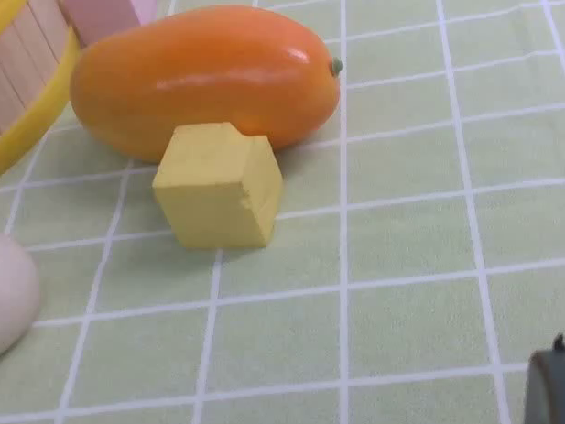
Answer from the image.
**Question:** Depth to pixel (x=173, y=92), please. (in mm)
**Answer:** around 324 millimeters

**Question:** I want to know how far pixel (x=464, y=315) is from pixel (x=104, y=416). (in mm)
**Answer:** around 124 millimeters

**Question:** Work out how far pixel (x=288, y=400) is from the camera's viewpoint. (in mm)
**Answer:** around 265 millimeters

**Question:** Range to pixel (x=464, y=315) in mm?
**Answer:** around 271 millimeters

